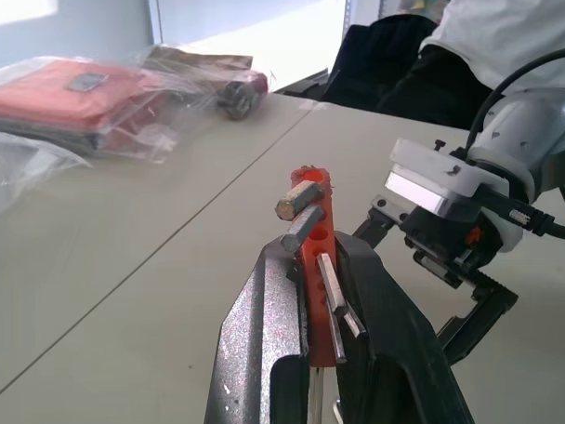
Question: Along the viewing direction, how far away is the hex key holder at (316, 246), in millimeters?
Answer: Close to 81 mm.

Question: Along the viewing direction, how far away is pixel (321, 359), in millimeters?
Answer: Close to 73 mm.

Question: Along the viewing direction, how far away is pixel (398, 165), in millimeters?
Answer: Close to 195 mm.

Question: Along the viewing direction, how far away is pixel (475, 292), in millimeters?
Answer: Close to 216 mm.

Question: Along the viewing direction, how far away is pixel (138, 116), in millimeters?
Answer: Close to 477 mm.

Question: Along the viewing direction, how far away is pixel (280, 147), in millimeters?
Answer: Close to 532 mm.

